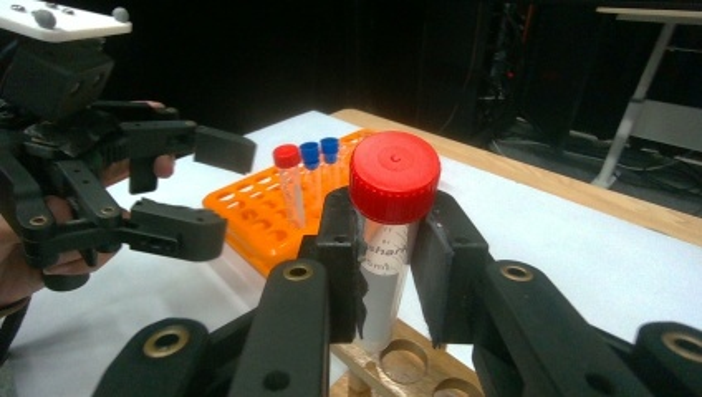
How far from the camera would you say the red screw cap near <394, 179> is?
0.07 m
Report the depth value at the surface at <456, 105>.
1.57 m
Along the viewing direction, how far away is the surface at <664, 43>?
1.23 m
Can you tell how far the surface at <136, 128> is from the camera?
0.21 m
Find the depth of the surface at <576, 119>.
1.85 m
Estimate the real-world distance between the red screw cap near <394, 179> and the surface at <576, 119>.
2.17 m
